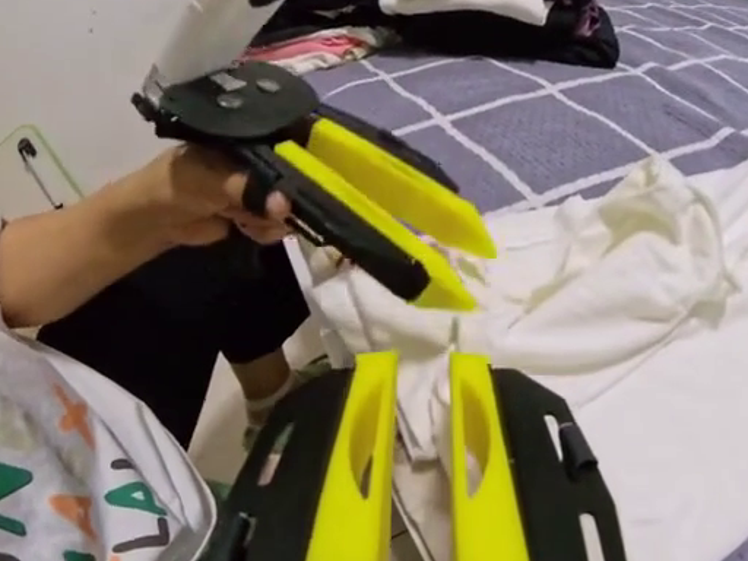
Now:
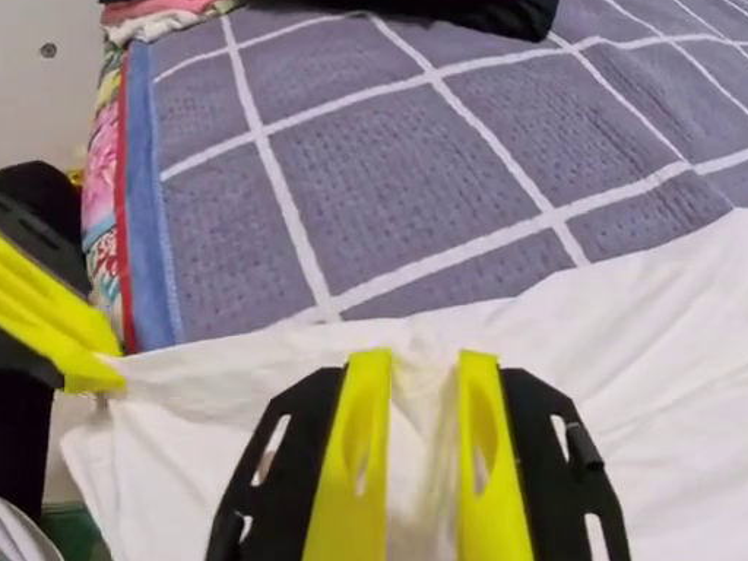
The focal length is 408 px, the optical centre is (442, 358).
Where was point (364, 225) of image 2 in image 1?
[543, 162]
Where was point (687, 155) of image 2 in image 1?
[731, 125]
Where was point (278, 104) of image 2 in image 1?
[448, 105]
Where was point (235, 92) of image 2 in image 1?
[407, 100]
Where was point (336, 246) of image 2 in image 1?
[530, 171]
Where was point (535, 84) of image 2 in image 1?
[620, 92]
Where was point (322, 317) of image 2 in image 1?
[532, 205]
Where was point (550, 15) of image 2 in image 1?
[616, 50]
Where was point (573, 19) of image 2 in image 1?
[630, 53]
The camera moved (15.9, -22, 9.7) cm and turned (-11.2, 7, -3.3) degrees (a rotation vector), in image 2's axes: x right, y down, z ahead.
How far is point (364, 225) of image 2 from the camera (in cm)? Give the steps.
Same point in image 1: (543, 162)
Lens distortion: too large to triangulate
Depth ≈ 34.1 cm
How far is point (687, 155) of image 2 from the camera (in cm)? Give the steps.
Same point in image 1: (731, 125)
Lens distortion: too large to triangulate
Depth ≈ 38.9 cm
